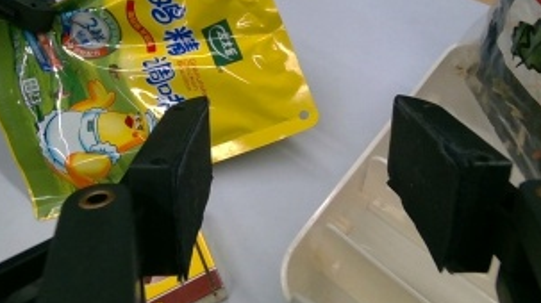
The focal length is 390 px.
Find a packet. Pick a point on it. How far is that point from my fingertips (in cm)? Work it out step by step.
Where the fingertips would meet: pixel (297, 128), depth ≈ 11.2 cm
Packet: pixel (168, 34), depth ≈ 26.4 cm
Forward = object depth - fingertip depth = 26.4 - 11.2 = 15.2 cm
Right of the fingertips ≈ -7.6 cm
Down from the fingertips ≈ -5.3 cm
Total distance = √(forward² + right² + down²) = √(15.2² + (-7.6)² + (-5.3)²) = 17.8 cm
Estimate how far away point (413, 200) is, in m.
0.088
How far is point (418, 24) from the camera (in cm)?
37.0
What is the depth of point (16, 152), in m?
0.258
